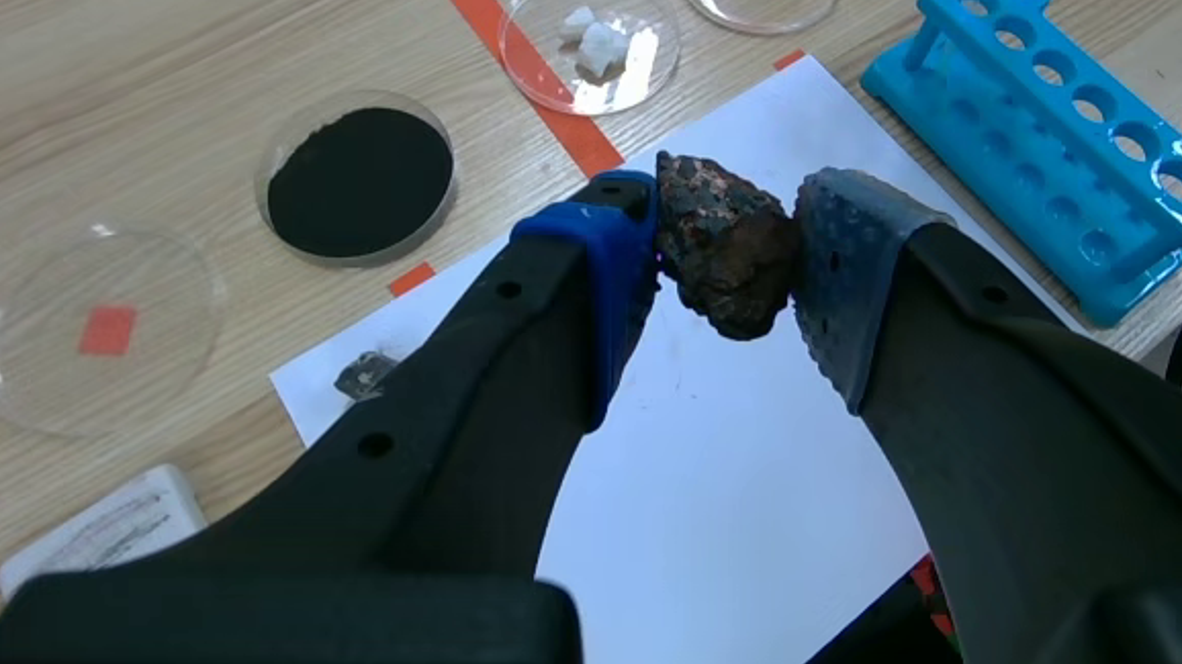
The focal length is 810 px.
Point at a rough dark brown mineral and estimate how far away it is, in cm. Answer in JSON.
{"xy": [724, 248], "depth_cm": 13.5}
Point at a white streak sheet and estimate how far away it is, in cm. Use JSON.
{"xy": [735, 470], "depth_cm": 31.8}
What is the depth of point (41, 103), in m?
0.382
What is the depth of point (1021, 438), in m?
0.088
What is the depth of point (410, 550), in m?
0.068
